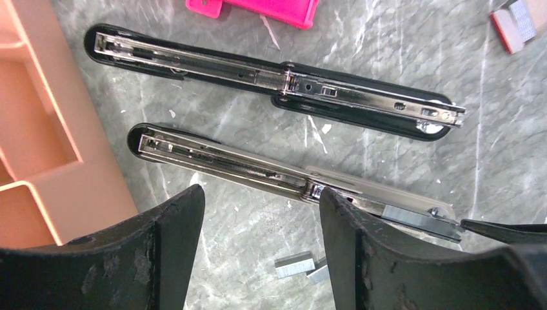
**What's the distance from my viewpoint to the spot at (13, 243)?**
19.3 cm

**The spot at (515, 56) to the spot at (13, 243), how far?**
41.9 cm

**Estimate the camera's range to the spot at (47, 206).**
15.0 cm

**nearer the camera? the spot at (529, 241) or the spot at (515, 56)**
the spot at (529, 241)

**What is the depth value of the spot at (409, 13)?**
22.4 cm

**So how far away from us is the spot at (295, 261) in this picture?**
25.7 cm

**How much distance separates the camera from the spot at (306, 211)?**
25.3 cm

